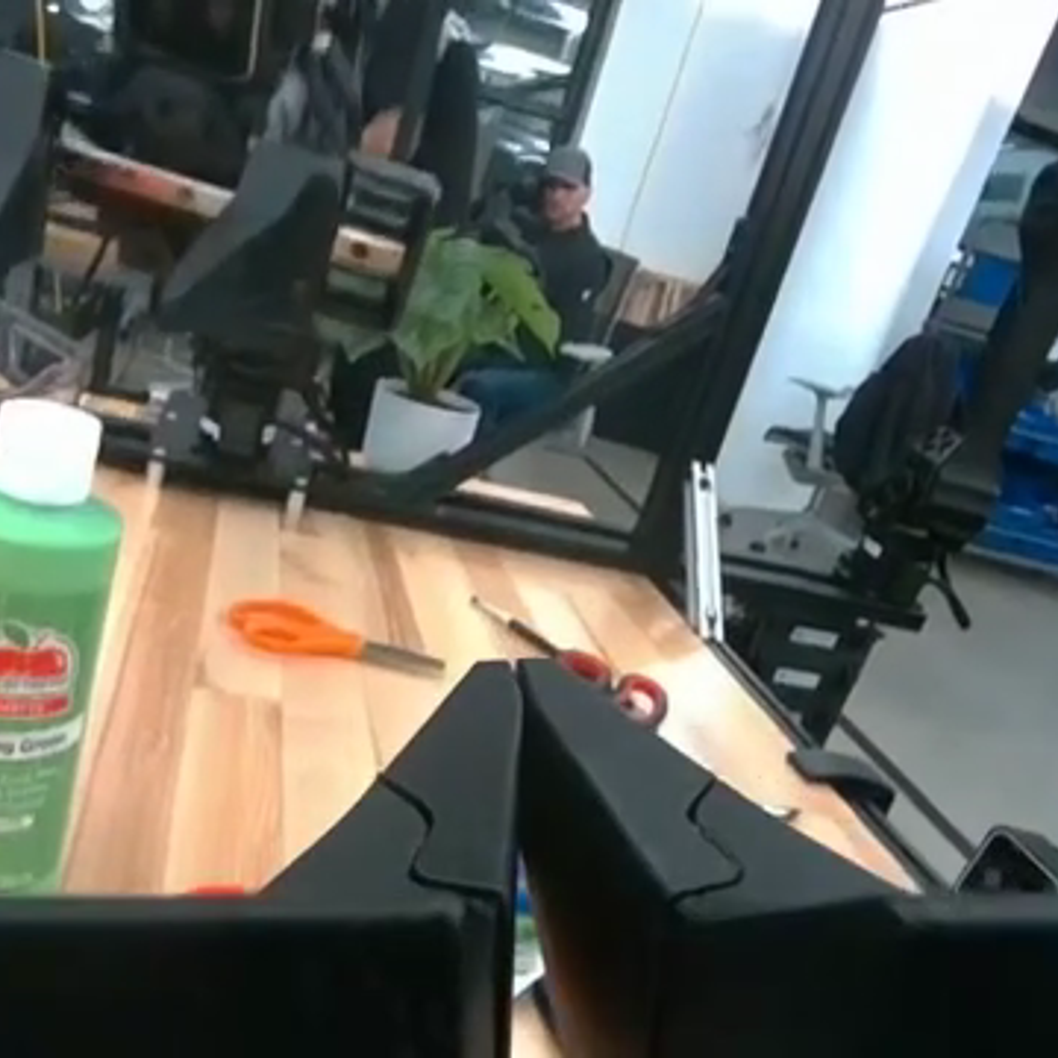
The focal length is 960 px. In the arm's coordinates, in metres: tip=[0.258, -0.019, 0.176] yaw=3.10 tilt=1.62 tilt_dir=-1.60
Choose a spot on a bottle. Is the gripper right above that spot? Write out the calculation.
Bottle: at (19, 692)
Spot straight below the gripper: below the picture
Offset right in the picture ≈ -0.107 m
Offset up in the picture ≈ 0.143 m
Picture right, in the arm's axes = (cos(yaw), sin(yaw)) = (cos(3.10), sin(3.10)) = (-0.999, 0.042)
Picture up, in the arm's axes = (-sin(yaw), cos(yaw)) = (-0.042, -0.999)
Move = offset right × picture right + offset up × picture up = -0.107 × (-0.999, 0.042) + 0.143 × (-0.042, -0.999) = (0.101, -0.147) m
Target = tip + move = (0.258, -0.019) + (0.101, -0.147) = (0.359, -0.166) m
Distance to move = √(0.101² + (-0.147)²) = 0.178 m
Lined up (within 0.02 m)? 0.178 ≥ 0.02, so no
